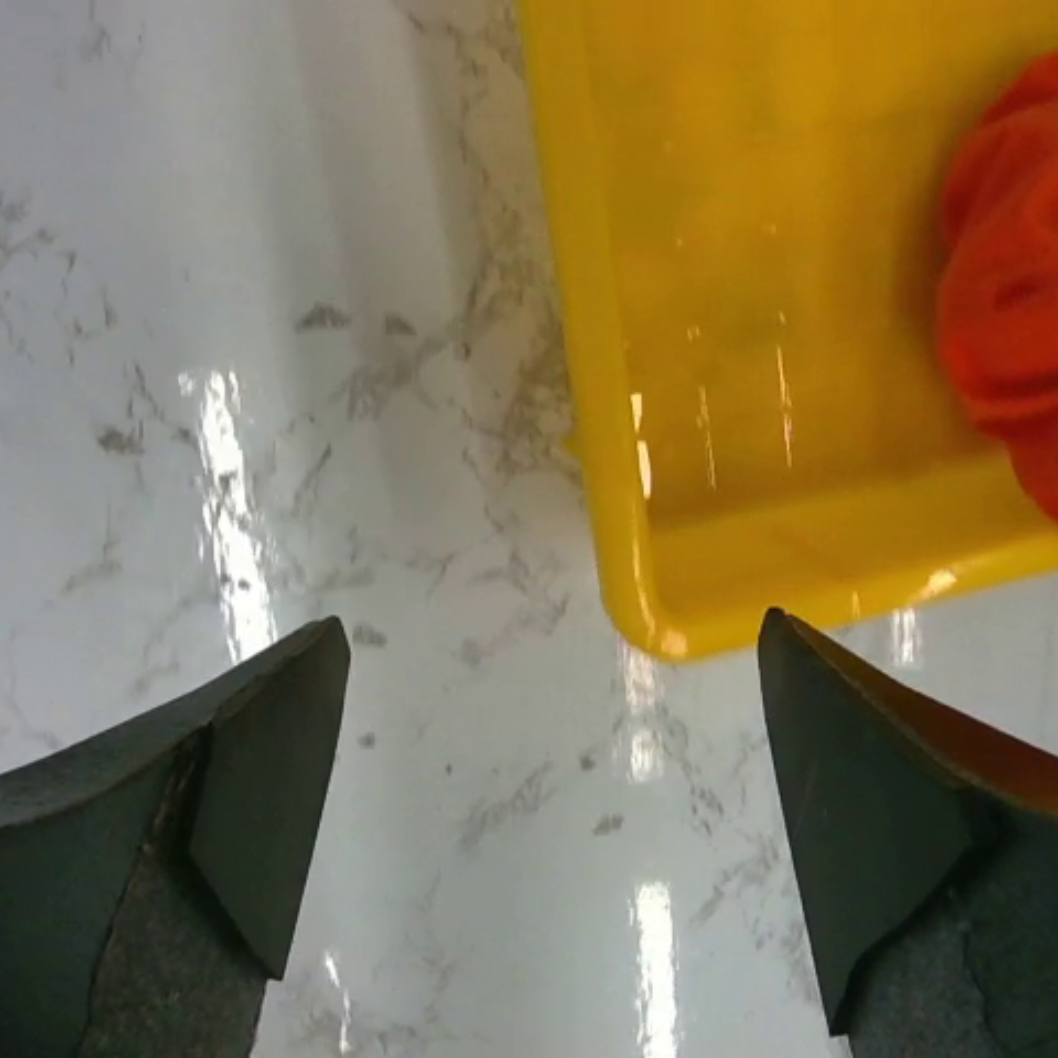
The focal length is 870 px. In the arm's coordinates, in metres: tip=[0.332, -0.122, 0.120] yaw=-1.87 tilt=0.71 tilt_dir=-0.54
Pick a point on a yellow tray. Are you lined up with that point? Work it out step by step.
Yellow tray: at (746, 153)
Going straight down, the gripper lands at: (476, 527)
Gap right in the image ~ 0.078 m
Gap up in the image ~ 0.107 m
Image right, in the arm's axes = (cos(yaw), sin(yaw)) = (cos(-1.87), sin(-1.87)) = (-0.295, -0.956)
Image up, in the arm's axes = (-sin(yaw), cos(yaw)) = (0.956, -0.295)
Move = gap right * image right + gap up * image up = 0.078 * (-0.295, -0.956) + 0.107 * (0.956, -0.295) = (0.079, -0.106) m
New position = tip + move = (0.332, -0.122) + (0.079, -0.106) = (0.411, -0.228) m
Length of the move = sqrt(0.079**2 + (-0.106)**2) = 0.132 m
Lined up (within 0.02 m)? 0.132 >= 0.02, so no
